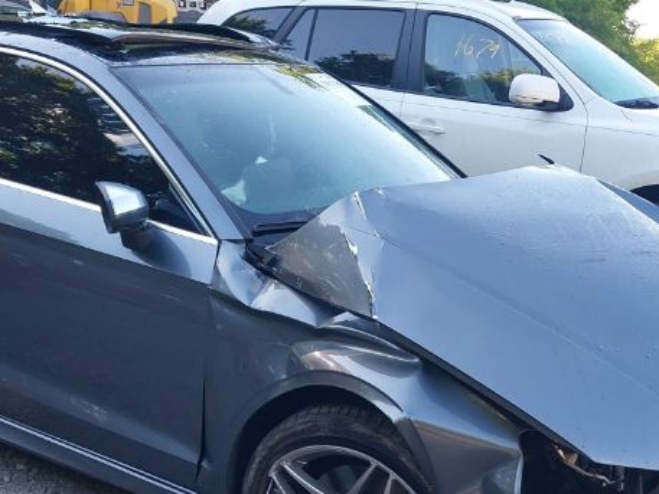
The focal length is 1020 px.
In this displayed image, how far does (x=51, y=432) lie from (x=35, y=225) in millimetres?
762

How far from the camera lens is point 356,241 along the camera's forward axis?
9.96 feet

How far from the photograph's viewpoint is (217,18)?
835cm

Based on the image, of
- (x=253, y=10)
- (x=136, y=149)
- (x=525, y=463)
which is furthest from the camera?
(x=253, y=10)

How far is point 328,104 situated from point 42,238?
4.45 feet

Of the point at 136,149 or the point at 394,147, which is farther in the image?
the point at 394,147

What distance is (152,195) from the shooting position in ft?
11.2

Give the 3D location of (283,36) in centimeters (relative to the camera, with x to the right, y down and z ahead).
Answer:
(-35, -157, 778)

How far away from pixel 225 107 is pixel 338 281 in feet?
3.61

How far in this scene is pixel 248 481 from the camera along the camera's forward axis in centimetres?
318

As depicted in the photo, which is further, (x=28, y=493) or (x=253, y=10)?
(x=253, y=10)

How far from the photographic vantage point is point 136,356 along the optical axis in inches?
132

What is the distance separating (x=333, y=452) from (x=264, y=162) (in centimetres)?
117

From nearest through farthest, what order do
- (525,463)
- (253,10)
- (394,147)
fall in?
(525,463)
(394,147)
(253,10)

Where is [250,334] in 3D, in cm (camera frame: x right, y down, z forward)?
(-24, 27, 311)

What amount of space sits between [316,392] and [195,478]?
0.59 metres

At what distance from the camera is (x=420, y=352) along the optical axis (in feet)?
9.16

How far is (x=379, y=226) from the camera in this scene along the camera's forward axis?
10.1ft

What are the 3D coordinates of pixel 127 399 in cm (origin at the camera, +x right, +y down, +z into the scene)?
(-69, 52, 340)

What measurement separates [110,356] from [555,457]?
150 cm

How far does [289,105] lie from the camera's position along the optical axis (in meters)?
4.05

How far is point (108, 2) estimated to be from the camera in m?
16.5
